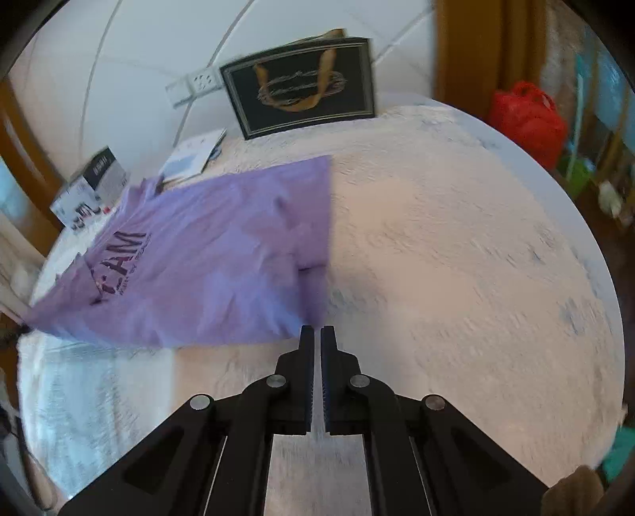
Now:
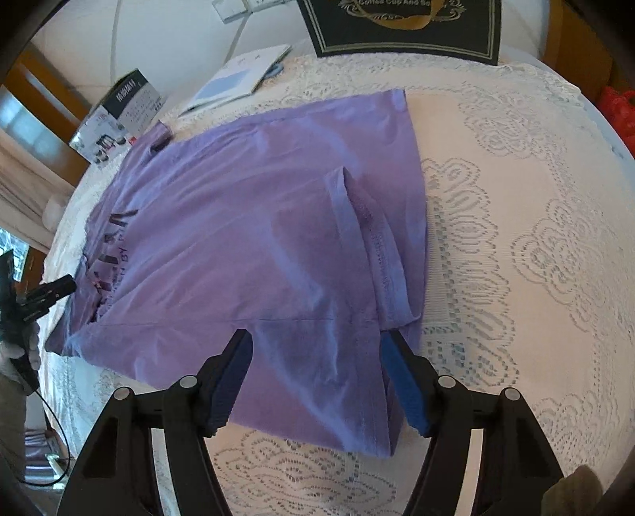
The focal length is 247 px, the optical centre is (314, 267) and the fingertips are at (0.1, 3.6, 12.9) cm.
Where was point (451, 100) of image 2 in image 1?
[347, 154]
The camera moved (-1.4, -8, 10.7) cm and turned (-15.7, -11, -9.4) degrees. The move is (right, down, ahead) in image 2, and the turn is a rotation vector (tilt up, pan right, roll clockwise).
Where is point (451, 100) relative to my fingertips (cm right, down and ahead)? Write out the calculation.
Match in image 1: (347, 154)
Lens distortion: too large to triangulate
Estimated depth ≈ 18.4 cm
Right of the camera ≈ 14.4 cm
Down from the camera ≈ -17.6 cm
From the fingertips = (right, down, depth) - fingertips = (14.4, -17.6, 18.4) - (0.1, 3.6, 12.9) = (14.3, -21.2, 5.5) cm
If I closed now, would that point be between the fingertips? no
